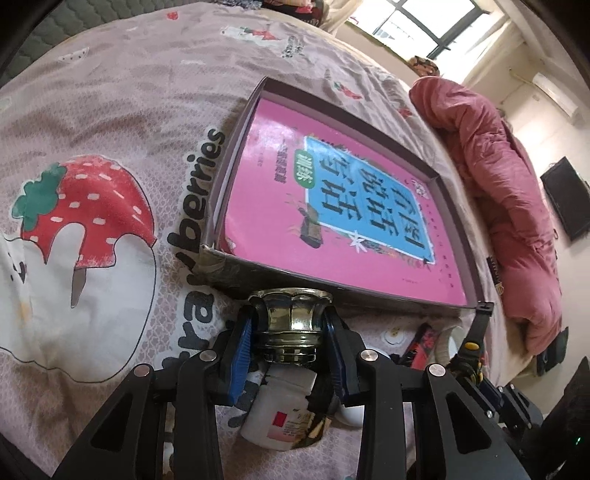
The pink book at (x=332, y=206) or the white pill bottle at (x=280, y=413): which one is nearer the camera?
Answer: The white pill bottle is in front.
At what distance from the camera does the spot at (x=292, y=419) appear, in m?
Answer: Approximately 0.086 meters.
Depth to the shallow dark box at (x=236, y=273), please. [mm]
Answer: Somewhere near 104 millimeters.
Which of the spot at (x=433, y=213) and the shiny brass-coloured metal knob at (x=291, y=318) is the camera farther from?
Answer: Probably the spot at (x=433, y=213).
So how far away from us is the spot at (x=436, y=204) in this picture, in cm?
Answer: 29.6 centimeters, roughly.
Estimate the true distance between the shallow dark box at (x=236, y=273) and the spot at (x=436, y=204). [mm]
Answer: approx 327 millimeters
